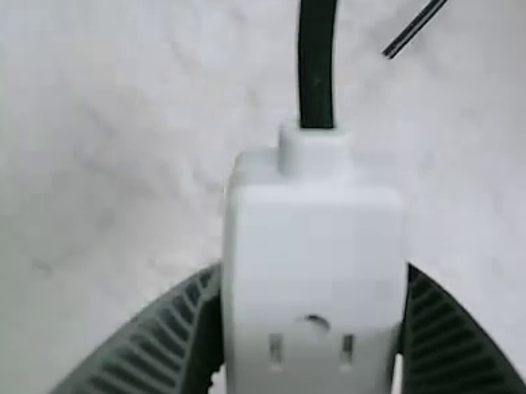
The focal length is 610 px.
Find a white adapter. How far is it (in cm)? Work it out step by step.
Pixel: (313, 239)
Endpoints: (223, 276), (406, 276)
Size in pixels = 406 - 223 = 183 px
Actual size ≈ 3.2 cm
Depth = focal length · actual size / size in pixels = 610 · 3.2 / 183 = 10.7 cm
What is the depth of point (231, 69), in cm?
20.7
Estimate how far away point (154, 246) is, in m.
0.235
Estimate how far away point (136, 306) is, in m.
0.245
